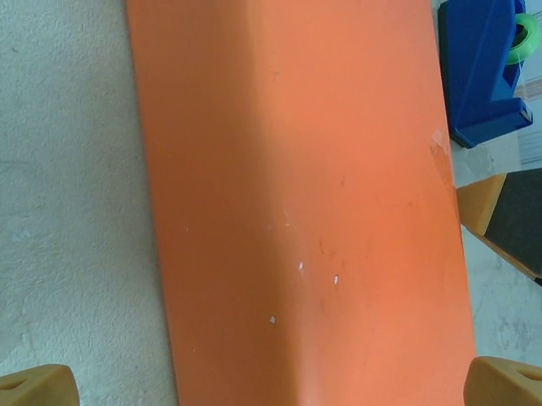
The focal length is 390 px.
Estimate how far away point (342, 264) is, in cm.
13.3
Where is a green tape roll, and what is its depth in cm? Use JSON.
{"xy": [528, 38], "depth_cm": 37.2}
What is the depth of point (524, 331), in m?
0.525
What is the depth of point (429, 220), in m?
0.181
